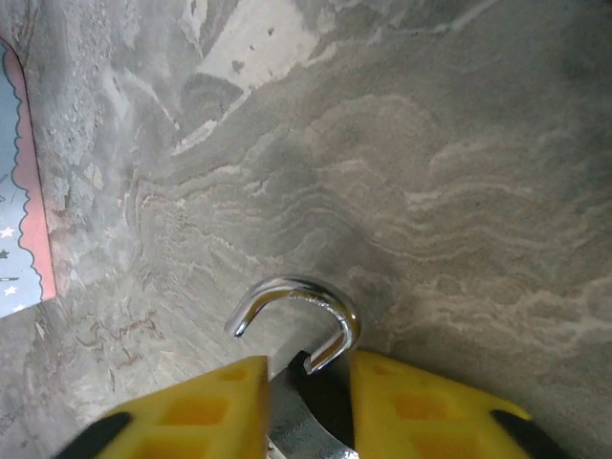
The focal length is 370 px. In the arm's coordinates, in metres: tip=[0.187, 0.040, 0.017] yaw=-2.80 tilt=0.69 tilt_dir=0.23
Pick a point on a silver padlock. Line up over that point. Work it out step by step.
Silver padlock: at (308, 429)
Spot straight below the gripper: (311, 371)
Gap right in the picture ≈ 0.003 m
Gap up in the picture ≈ -0.012 m
Picture right, in the arm's axes = (cos(yaw), sin(yaw)) = (cos(-2.80), sin(-2.80)) = (-0.942, -0.335)
Picture up, in the arm's axes = (-sin(yaw), cos(yaw)) = (0.335, -0.942)
Move = gap right · picture right + gap up · picture up = 0.003 · (-0.942, -0.335) + (-0.012) · (0.335, -0.942) = (-0.007, 0.010) m
Target = tip + move = (0.187, 0.040) + (-0.007, 0.010) = (0.180, 0.050) m
Distance to move = √((-0.007)² + 0.010²) = 0.012 m
Lined up already (within 0.02 m)? 0.012 < 0.02, so yes
